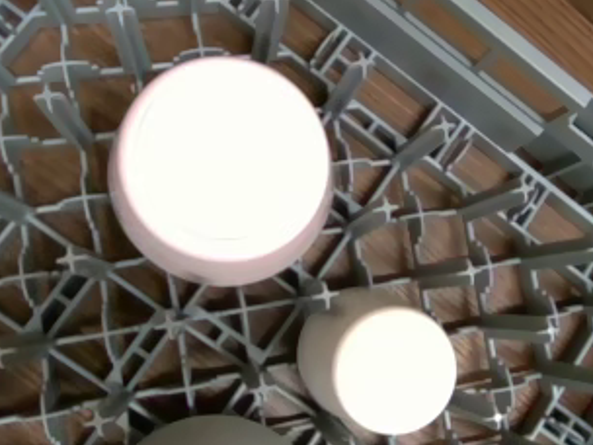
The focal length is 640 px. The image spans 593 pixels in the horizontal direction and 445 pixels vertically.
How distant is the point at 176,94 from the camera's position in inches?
12.02

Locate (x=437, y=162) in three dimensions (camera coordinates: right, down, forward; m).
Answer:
(0.091, -0.038, 0.403)

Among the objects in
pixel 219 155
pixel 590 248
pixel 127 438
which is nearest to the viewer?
pixel 219 155

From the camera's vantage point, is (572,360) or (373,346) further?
(572,360)

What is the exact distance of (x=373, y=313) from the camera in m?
0.281

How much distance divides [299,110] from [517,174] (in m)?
0.177

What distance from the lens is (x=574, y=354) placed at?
40.0 centimetres

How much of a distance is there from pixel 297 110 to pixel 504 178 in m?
0.172

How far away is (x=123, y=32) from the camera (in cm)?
34.9

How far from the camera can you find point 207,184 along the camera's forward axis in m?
0.302

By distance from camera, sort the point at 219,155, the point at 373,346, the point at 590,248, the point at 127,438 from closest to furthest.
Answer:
1. the point at 373,346
2. the point at 219,155
3. the point at 127,438
4. the point at 590,248

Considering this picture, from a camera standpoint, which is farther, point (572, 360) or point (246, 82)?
point (572, 360)

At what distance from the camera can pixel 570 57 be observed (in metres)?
0.441

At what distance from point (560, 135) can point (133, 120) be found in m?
0.235

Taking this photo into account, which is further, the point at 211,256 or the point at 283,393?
the point at 283,393

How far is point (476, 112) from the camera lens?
38.9cm

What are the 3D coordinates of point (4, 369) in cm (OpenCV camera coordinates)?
(-16.0, 8.2, 35.7)

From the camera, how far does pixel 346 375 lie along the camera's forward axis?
276 mm

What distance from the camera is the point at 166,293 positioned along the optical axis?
0.371 m

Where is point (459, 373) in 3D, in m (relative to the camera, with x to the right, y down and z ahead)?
(0.104, 0.097, 0.394)

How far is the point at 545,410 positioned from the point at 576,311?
0.224 feet

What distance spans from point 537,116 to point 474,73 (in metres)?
0.044

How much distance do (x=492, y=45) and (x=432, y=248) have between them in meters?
0.130
